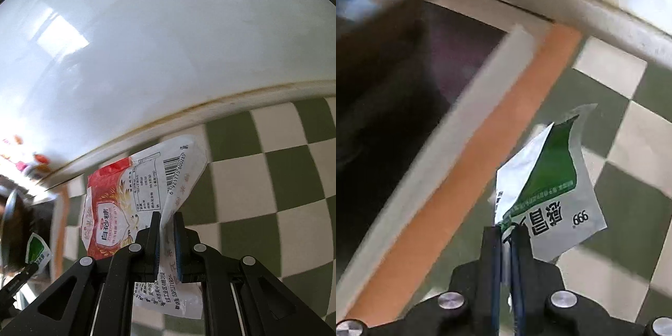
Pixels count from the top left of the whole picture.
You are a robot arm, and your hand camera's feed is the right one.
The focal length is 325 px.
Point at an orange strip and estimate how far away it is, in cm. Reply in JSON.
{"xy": [479, 182], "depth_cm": 28.1}
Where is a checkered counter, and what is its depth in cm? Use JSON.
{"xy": [655, 214], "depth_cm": 28.0}
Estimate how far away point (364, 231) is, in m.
0.248
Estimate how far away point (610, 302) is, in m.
0.239
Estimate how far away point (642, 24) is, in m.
0.322
